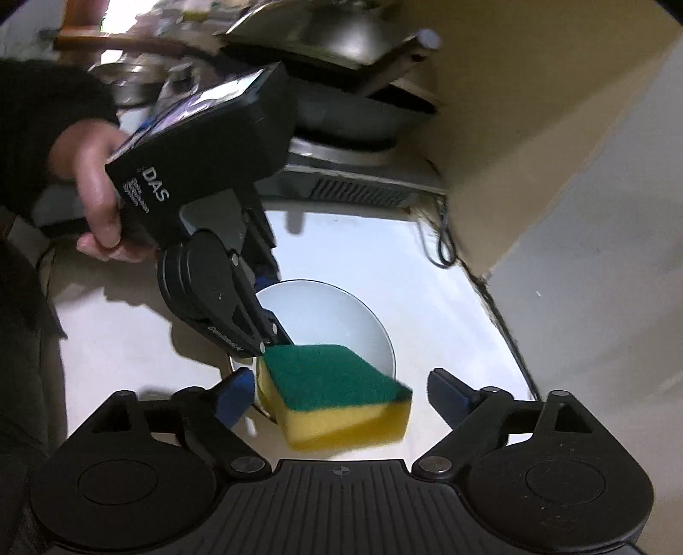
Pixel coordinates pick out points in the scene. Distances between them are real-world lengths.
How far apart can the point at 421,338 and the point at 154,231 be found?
0.278 meters

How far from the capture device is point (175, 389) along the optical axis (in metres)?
0.206

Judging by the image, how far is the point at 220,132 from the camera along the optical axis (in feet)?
0.310

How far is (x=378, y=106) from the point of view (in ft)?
0.856

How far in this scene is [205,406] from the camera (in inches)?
3.17

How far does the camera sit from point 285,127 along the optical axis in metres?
0.112

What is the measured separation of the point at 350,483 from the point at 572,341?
37.3cm

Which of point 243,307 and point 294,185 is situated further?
point 294,185

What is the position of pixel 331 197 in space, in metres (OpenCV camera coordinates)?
(-0.013, -0.123, 0.387)

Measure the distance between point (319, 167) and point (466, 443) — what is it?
296 mm

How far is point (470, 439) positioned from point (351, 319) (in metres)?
0.184

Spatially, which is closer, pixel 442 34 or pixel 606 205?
pixel 606 205

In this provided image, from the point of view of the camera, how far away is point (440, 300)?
0.381 m

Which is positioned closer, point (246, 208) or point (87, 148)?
point (87, 148)

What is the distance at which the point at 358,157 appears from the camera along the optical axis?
33.0 centimetres

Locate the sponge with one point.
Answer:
(333, 393)

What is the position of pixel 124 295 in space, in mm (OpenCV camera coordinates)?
(-185, 0, 228)

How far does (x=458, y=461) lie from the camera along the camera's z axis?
58mm
